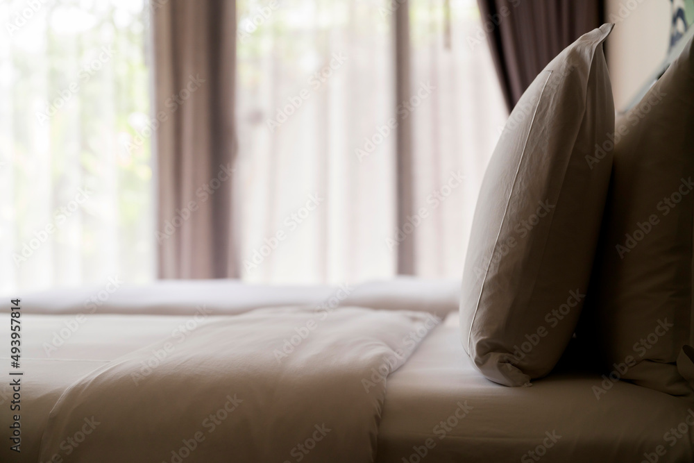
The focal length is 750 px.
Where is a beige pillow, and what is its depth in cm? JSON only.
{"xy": [540, 219], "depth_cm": 93.8}
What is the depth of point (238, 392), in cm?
94.6
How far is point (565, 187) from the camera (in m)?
0.94
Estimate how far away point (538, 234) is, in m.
0.94
